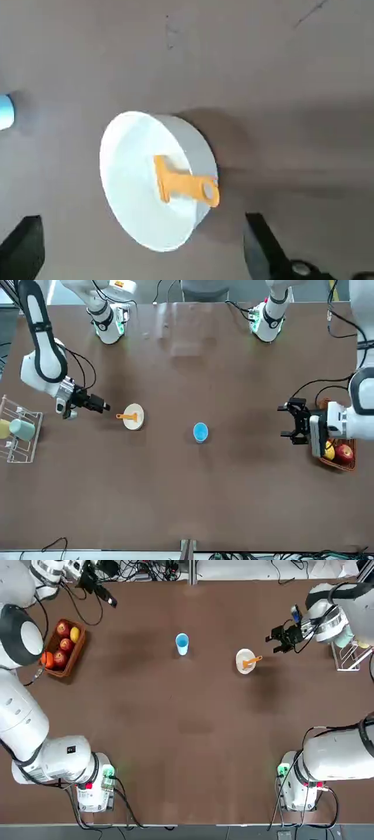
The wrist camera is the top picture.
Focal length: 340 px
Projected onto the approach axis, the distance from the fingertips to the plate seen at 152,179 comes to 175 millimetres.
